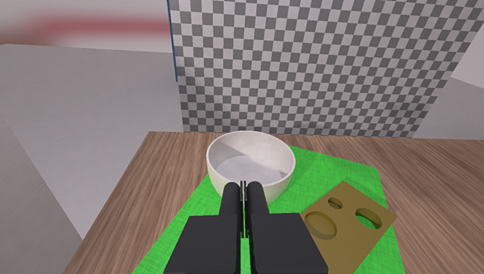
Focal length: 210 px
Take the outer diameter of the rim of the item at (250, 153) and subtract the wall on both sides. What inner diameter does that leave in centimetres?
13.1
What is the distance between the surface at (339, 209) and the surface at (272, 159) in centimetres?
13.5
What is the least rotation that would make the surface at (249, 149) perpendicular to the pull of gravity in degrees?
75
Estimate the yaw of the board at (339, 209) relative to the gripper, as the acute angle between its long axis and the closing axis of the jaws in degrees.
37
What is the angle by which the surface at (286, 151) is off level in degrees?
87
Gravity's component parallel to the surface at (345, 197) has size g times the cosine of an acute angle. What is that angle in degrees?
90
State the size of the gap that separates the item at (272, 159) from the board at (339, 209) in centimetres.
3.7
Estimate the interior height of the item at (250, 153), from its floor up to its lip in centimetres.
5.0
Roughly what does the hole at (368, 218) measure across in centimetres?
3.3
